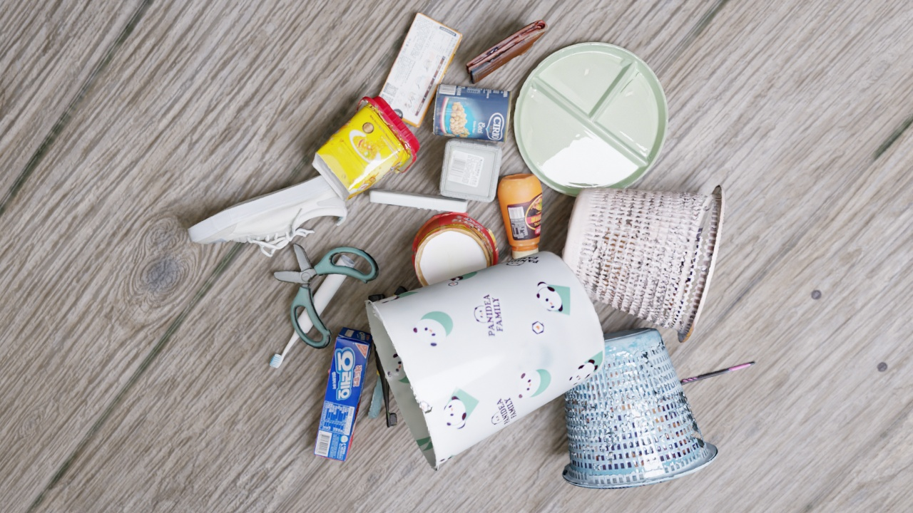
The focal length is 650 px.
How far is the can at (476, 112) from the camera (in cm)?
96.9
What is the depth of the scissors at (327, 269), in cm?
102.3
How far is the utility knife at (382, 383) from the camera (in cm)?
106.2
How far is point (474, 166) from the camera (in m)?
0.918
